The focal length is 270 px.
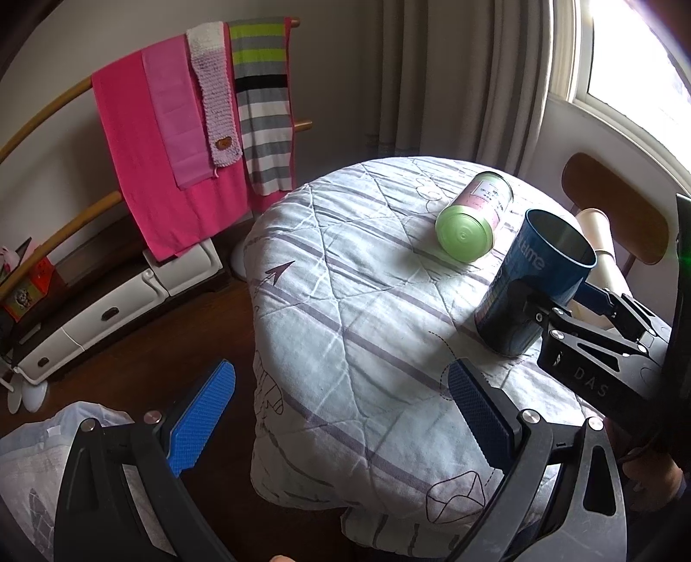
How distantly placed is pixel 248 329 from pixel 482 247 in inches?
37.83

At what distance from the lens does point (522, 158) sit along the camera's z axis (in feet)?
2.166

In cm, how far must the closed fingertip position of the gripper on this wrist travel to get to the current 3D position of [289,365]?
7.8

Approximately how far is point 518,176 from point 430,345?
2.828ft

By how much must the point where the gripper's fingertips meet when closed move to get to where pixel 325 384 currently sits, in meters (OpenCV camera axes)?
(-0.010, 0.036, 0.051)

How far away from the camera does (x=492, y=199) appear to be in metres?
0.240

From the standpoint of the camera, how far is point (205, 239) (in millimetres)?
952

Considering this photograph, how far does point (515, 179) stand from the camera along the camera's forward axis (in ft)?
1.362

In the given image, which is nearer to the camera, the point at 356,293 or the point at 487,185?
the point at 356,293

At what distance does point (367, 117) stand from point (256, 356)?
1356mm

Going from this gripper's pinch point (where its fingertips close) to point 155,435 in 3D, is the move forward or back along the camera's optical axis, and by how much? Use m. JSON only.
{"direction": "back", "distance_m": 0.075}

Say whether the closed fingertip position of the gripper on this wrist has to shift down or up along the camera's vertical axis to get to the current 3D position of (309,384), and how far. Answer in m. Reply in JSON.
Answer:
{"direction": "down", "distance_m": 0.037}

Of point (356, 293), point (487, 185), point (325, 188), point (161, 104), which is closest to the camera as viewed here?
point (356, 293)

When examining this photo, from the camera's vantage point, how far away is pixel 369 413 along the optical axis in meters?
0.165

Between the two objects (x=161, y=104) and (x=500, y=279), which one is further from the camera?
(x=161, y=104)

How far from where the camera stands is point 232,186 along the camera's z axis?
0.879m

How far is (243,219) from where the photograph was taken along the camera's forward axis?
45.31 inches

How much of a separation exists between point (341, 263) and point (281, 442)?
17.4cm

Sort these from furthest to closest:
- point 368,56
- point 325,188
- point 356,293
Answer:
point 368,56 > point 325,188 > point 356,293

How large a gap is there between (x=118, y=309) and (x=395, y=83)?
1.555 meters

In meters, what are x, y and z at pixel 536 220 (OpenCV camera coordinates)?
(0.147, -0.048, 0.154)

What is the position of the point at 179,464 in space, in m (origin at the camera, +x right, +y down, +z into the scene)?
(-0.048, 0.054, 0.055)

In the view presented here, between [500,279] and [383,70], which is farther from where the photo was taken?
[383,70]

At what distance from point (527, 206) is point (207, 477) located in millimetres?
1107

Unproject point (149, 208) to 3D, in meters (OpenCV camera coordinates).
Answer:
(-0.661, -0.267, 0.723)

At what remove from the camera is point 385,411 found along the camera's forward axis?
16.6 cm

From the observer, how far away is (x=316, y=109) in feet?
3.669
